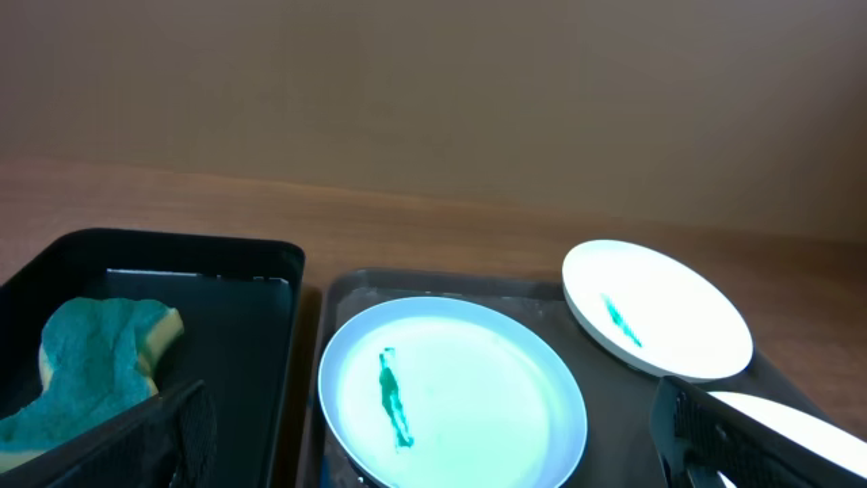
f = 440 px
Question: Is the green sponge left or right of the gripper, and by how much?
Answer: 0.203 m left, more or less.

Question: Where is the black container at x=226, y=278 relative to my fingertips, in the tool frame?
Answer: Move 0.180 m left, 0.122 m down and 0.259 m forward.

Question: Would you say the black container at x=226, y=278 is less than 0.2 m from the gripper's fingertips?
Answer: no

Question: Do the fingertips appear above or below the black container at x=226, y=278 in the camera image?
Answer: In the camera image, the fingertips are below the black container at x=226, y=278.

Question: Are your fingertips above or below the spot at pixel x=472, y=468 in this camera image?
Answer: In the camera image, the fingertips are above the spot at pixel x=472, y=468.

